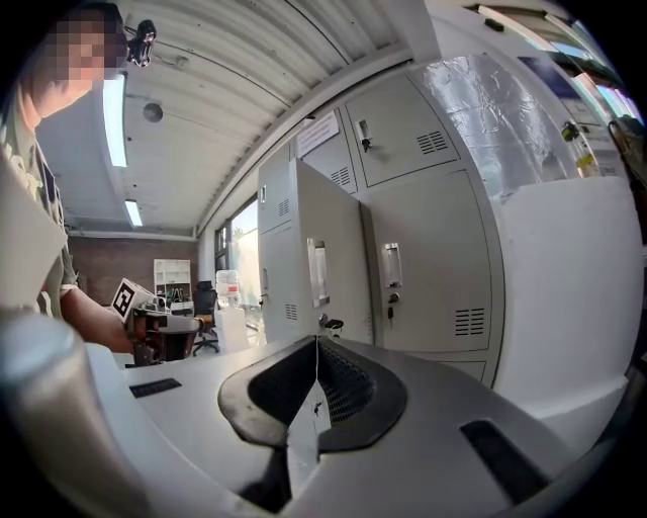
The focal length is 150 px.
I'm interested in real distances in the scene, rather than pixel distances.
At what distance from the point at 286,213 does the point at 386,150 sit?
0.45 meters

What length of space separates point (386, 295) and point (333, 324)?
0.21m

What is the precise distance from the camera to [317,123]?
1.761ft

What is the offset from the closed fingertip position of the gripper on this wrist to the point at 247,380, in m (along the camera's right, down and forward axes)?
(-0.023, -0.004, -0.058)

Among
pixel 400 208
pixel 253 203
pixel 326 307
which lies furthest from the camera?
pixel 253 203

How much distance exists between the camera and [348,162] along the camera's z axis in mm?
452

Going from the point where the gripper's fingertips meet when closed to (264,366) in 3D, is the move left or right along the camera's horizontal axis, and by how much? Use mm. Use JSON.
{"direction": "left", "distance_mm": 22}

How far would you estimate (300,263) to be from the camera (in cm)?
21.7

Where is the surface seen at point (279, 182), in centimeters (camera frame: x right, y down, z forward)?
(-20.4, -37.1, 68.0)

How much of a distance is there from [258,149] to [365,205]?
1.82m

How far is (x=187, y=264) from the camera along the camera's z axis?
3.24 m

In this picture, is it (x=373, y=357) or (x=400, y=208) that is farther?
(x=400, y=208)

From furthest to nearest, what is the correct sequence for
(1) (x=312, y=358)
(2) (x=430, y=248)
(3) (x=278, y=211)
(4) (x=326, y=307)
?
(3) (x=278, y=211) → (2) (x=430, y=248) → (4) (x=326, y=307) → (1) (x=312, y=358)

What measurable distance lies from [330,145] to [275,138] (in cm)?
139.8

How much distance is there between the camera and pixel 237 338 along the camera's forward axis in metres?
1.49

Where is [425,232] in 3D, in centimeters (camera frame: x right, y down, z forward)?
(24.3, -6.4, 31.6)

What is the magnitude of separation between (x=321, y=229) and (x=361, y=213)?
0.705 ft

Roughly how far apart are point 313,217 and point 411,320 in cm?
32.9

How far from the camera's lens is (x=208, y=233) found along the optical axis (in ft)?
10.70

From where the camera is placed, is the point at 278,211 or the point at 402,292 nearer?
the point at 402,292

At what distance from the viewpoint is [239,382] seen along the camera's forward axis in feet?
0.15

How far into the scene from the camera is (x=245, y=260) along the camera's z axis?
2506 millimetres

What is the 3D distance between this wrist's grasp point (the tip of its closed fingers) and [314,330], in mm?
122

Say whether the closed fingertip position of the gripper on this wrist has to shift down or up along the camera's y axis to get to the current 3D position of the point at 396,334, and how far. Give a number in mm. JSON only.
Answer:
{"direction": "down", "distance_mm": 141}

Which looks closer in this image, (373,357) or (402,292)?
(373,357)

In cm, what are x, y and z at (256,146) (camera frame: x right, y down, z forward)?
(-80.8, -139.6, 154.9)

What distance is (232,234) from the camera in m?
2.92
